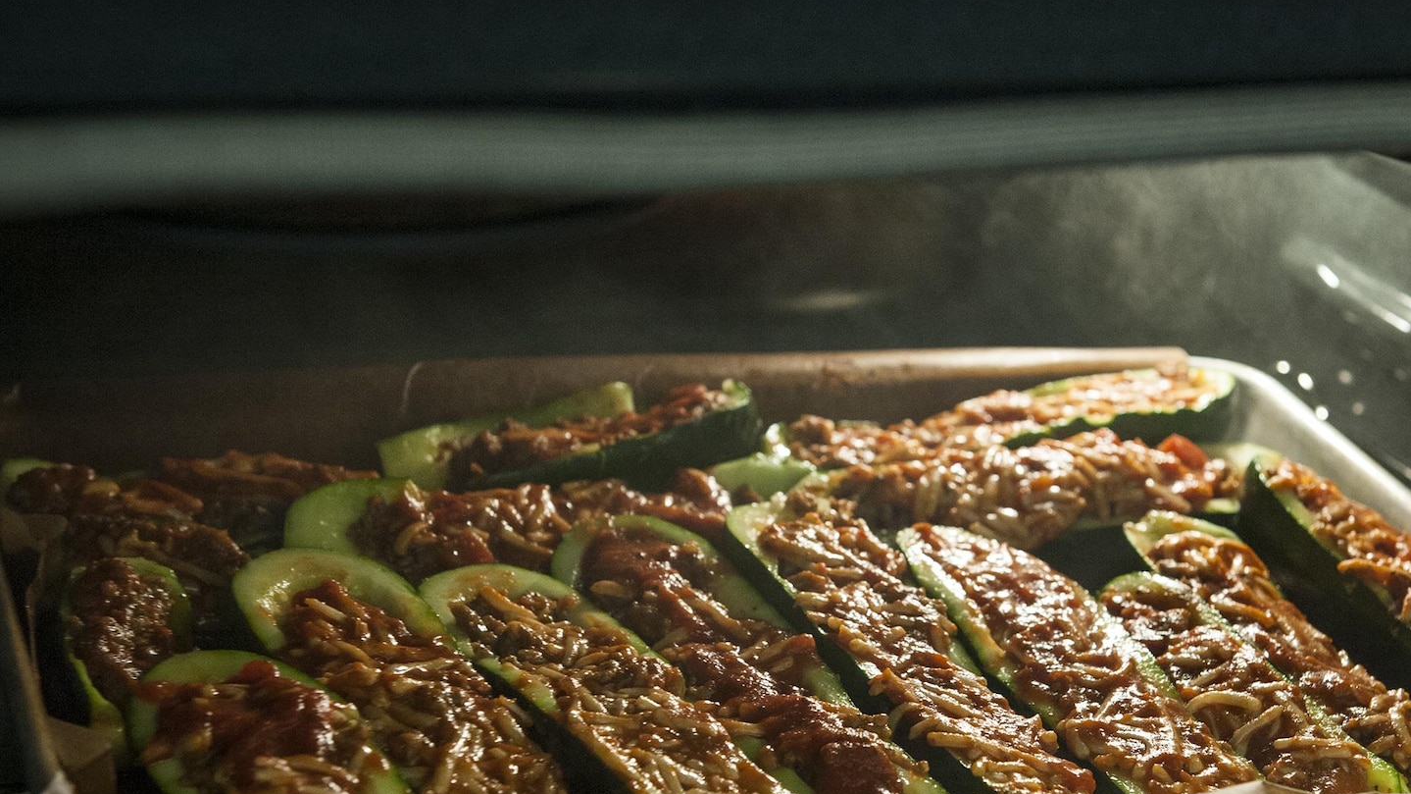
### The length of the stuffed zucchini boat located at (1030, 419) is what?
14.5 centimetres

